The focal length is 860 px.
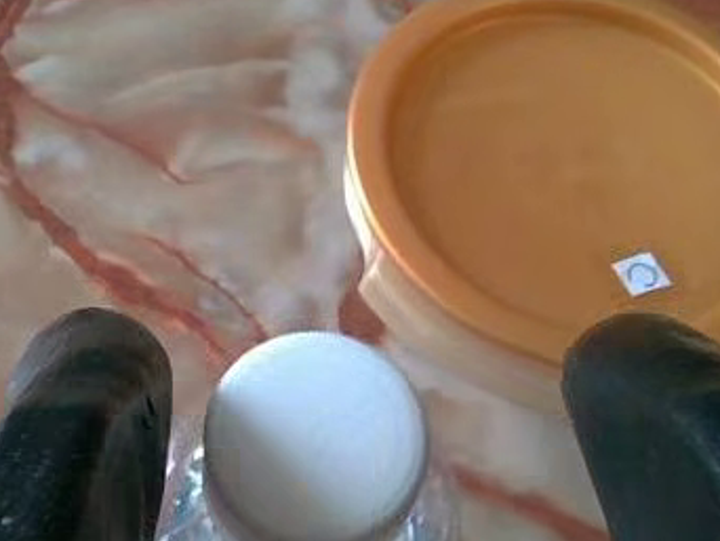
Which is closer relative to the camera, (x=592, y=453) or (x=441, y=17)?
(x=592, y=453)

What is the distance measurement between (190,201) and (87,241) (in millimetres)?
35

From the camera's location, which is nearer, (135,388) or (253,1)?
(135,388)

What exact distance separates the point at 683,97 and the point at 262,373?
0.625 feet

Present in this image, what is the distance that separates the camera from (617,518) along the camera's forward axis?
96mm

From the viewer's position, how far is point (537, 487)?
0.238 metres

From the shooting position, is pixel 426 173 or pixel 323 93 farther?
pixel 323 93

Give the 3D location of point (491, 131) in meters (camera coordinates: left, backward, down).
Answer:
(-0.035, -0.235, -0.037)

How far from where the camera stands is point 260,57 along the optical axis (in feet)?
1.005

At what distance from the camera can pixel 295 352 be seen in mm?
101

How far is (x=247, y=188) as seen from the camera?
0.278 metres

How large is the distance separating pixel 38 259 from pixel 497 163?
0.139m

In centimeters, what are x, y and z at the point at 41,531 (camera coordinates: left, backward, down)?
(2.3, -6.0, 1.9)

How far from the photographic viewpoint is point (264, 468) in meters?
0.094

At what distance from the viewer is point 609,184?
0.232 m

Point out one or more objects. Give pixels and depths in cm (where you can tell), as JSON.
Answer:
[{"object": "orange-lidded container", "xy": [586, 167], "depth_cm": 23.4}, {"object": "white cap", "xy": [316, 434], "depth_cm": 9.6}, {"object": "small clear water bottle", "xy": [308, 514]}]

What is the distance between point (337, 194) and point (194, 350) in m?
0.071

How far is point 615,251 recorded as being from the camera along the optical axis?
8.71 inches
